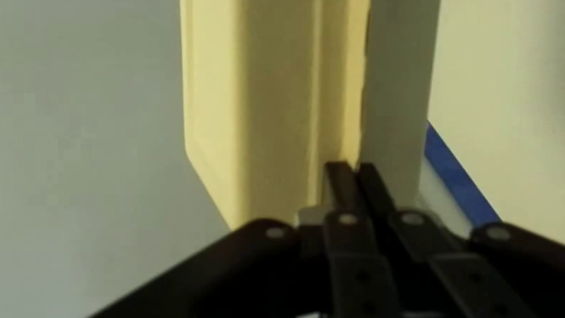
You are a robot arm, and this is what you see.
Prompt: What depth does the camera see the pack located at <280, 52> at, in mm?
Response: 158 mm

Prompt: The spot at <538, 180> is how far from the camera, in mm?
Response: 448 mm

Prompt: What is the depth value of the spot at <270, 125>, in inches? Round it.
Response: 7 in

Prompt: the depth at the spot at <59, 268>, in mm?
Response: 650 mm

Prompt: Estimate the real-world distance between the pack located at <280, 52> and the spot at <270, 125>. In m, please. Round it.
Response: 0.02 m

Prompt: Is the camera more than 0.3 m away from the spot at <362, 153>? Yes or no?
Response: no

